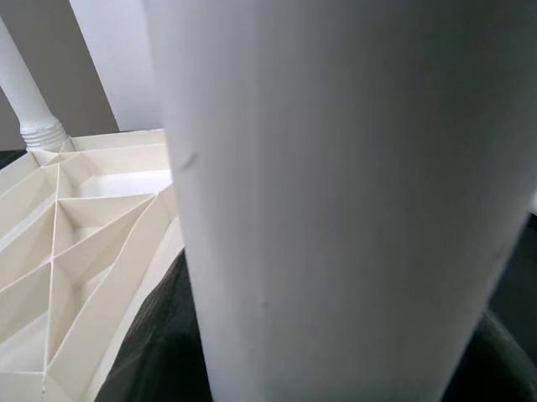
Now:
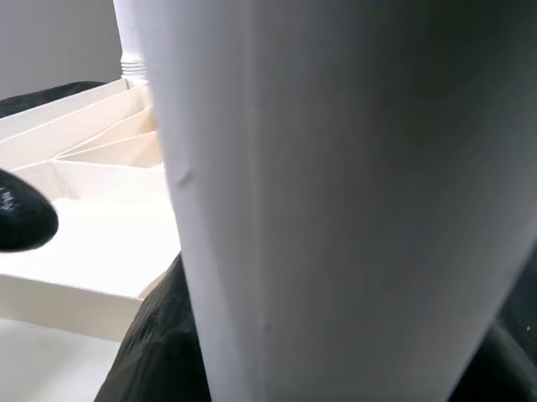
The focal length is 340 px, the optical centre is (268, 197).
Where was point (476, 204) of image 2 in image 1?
out of view
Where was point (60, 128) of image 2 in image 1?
out of view
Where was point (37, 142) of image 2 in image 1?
out of view
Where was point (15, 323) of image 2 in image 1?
out of view
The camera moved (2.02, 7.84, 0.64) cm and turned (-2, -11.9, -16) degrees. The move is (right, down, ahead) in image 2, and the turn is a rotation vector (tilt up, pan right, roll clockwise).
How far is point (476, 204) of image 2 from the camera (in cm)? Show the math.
Same point in image 1: out of view, so can't triangulate
Depth by eye ≈ 4.9 cm
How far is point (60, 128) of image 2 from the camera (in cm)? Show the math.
Same point in image 1: out of view, so can't triangulate
Depth by eye ≈ 36.2 cm
